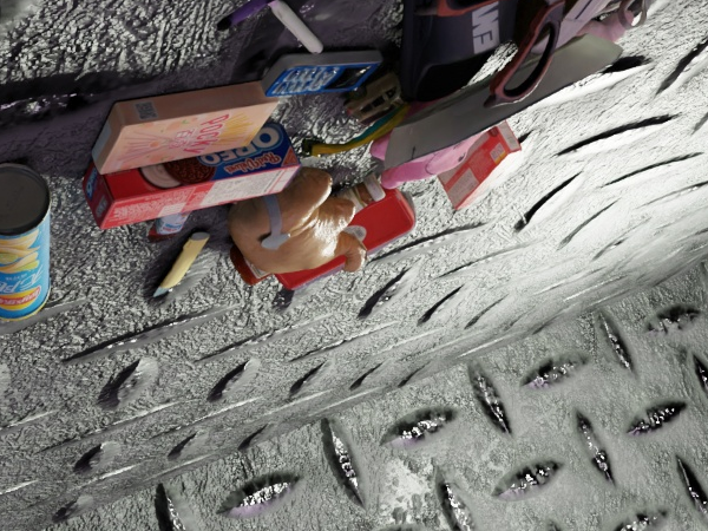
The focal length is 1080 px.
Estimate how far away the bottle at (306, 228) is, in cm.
135.0
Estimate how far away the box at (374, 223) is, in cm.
143.4
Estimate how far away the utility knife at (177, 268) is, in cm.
133.2
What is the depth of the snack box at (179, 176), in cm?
105.1
